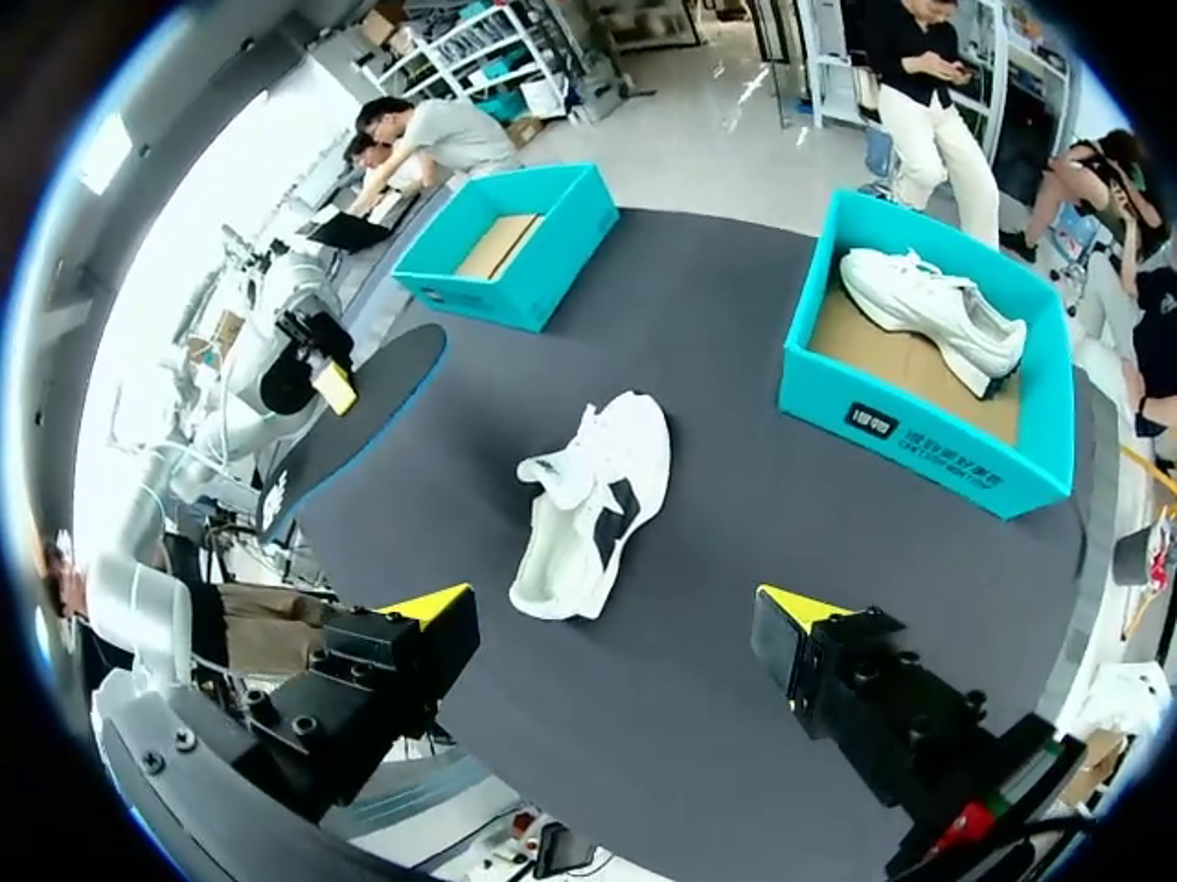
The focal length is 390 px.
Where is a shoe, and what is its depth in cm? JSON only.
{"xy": [607, 482], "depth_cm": 40.9}
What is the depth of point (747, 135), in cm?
177.6
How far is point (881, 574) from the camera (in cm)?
35.2
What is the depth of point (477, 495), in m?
0.563
